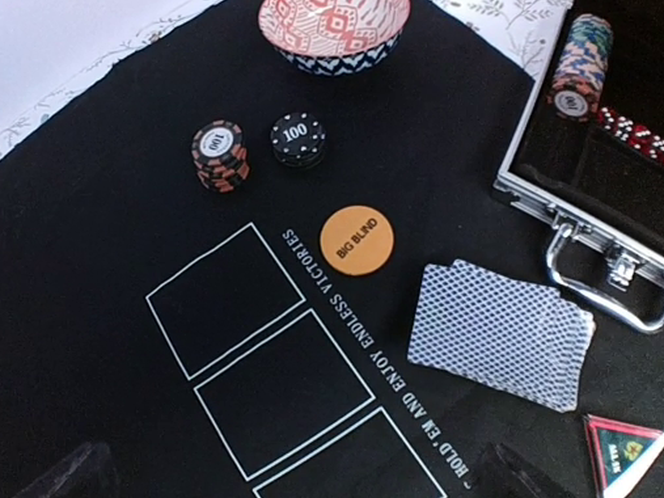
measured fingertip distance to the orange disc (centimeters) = 21.2
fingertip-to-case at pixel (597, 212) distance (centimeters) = 24.7
